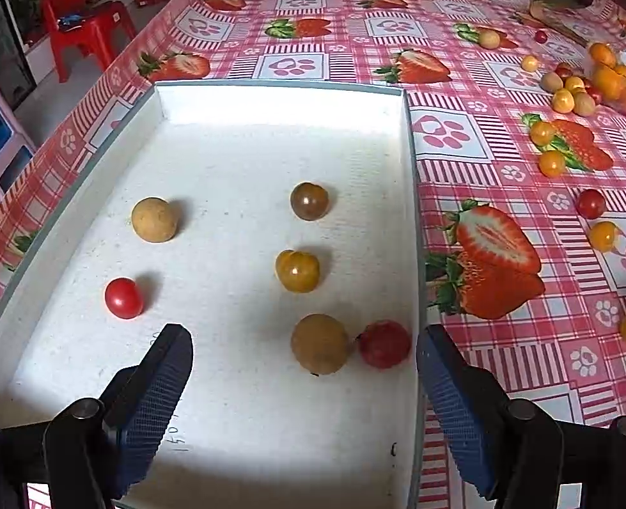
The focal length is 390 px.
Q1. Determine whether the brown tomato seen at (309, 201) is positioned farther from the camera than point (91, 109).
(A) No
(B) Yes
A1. A

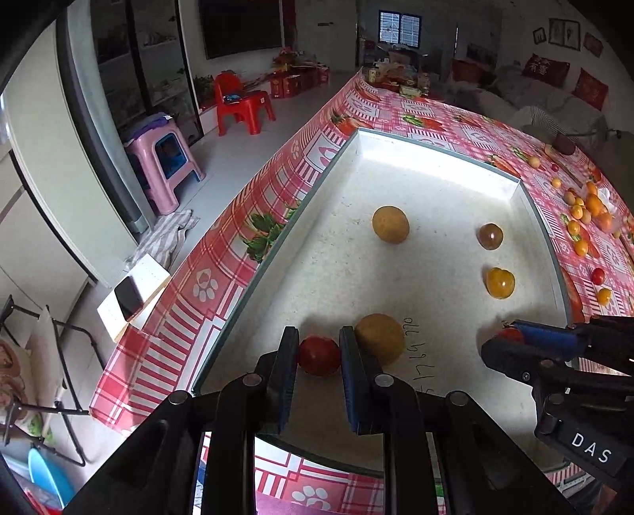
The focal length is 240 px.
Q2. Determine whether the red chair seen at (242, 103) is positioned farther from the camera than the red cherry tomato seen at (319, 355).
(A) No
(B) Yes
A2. B

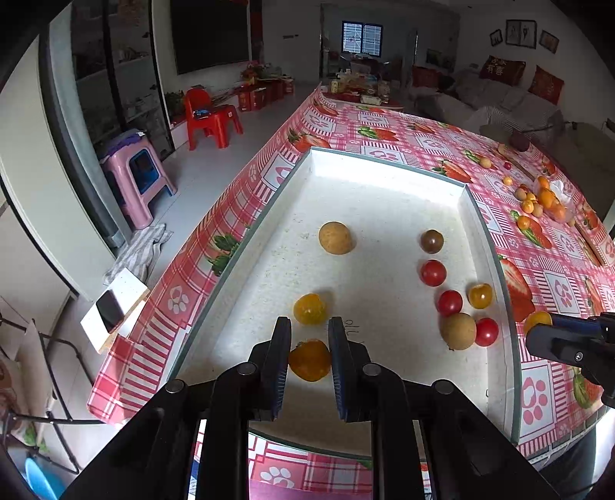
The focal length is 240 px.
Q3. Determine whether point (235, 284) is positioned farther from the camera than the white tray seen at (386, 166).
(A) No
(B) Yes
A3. A

